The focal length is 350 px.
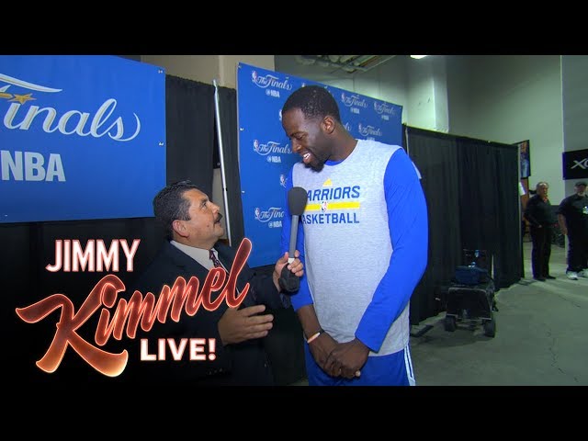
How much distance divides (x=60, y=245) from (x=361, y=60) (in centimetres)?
853

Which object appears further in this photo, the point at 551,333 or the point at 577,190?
the point at 577,190

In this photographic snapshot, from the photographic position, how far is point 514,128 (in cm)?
1148

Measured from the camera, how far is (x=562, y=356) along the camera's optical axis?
3.45 m

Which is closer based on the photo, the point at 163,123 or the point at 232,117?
the point at 163,123

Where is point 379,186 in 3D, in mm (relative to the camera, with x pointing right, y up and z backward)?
(303, 118, -1237)

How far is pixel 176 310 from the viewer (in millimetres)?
1427

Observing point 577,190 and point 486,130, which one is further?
point 486,130

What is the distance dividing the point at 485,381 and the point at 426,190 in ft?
8.07

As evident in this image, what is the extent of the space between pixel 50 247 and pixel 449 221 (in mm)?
4780

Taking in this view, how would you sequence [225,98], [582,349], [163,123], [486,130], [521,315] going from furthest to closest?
1. [486,130]
2. [521,315]
3. [582,349]
4. [225,98]
5. [163,123]

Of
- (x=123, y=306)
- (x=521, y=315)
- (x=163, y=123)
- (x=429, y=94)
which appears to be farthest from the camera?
(x=429, y=94)

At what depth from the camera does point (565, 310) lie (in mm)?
4906

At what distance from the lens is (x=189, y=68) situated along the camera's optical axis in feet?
10.2

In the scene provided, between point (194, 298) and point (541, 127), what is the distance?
12738 millimetres

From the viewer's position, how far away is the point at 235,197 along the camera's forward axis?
2.52 metres

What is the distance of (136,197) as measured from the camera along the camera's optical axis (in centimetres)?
199

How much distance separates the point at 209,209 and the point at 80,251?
59 centimetres

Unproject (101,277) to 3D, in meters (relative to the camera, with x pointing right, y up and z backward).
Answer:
(-1.07, -0.31, -1.95)

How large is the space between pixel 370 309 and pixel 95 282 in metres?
1.54

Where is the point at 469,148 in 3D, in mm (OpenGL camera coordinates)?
(2750, 1133, -5508)

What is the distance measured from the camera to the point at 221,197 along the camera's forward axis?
8.17 feet

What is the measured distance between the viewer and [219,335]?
146 cm
